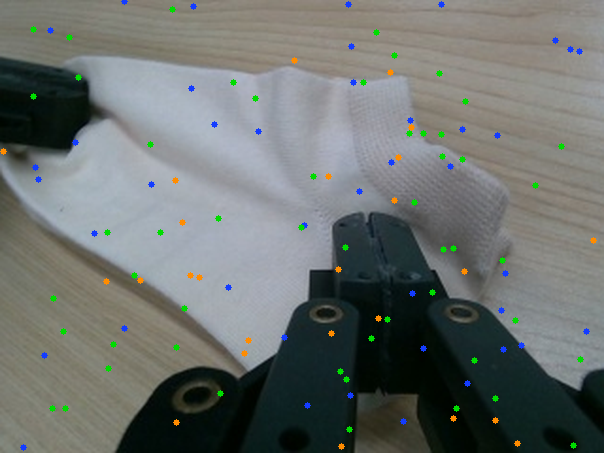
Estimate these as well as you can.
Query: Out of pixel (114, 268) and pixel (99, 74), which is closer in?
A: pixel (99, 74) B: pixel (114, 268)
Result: B
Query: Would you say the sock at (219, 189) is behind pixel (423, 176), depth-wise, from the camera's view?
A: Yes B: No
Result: A
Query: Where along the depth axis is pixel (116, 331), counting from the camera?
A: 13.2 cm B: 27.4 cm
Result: A
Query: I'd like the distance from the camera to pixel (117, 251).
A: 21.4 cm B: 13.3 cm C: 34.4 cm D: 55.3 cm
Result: B
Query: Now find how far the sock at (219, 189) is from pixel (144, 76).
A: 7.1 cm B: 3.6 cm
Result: A
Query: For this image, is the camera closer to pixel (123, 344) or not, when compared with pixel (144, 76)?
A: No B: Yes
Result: B
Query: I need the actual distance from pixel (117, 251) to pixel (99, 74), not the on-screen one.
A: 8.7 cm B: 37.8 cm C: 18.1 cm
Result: A
